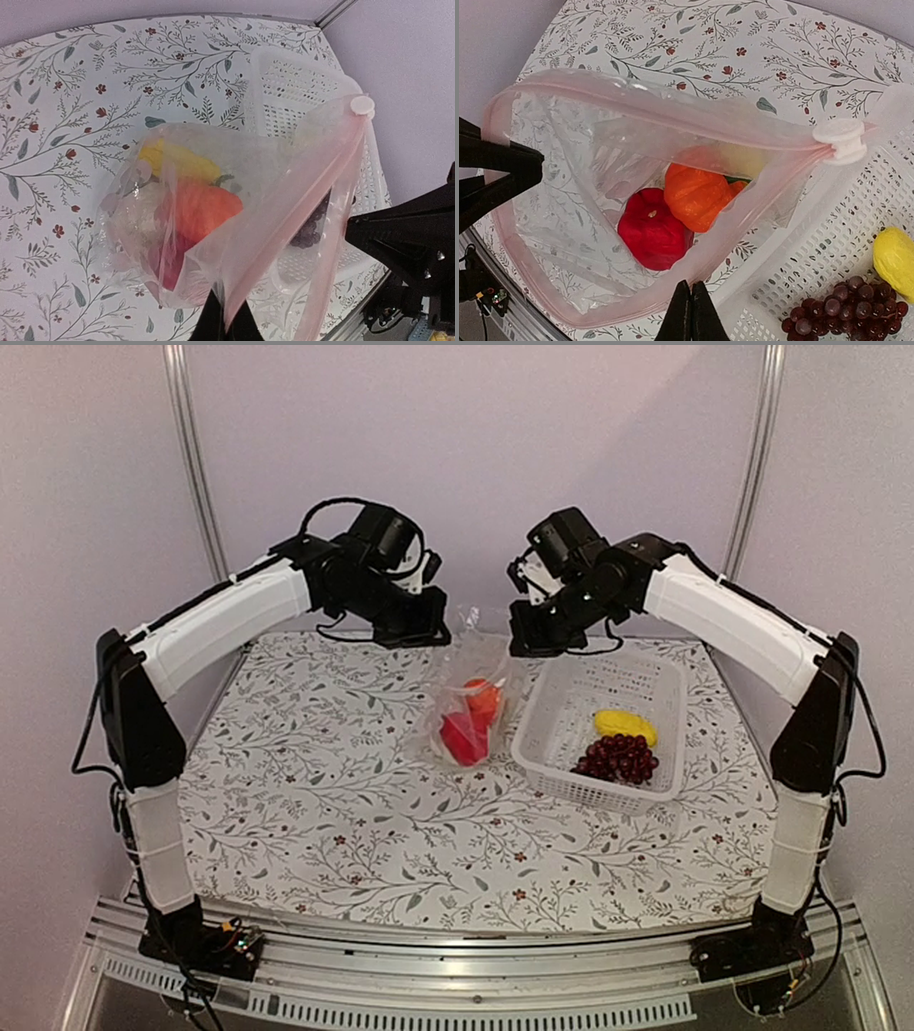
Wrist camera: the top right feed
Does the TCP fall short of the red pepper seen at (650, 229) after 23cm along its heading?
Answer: no
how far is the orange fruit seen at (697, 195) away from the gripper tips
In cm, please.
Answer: 13cm
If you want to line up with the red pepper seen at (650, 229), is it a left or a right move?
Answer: left
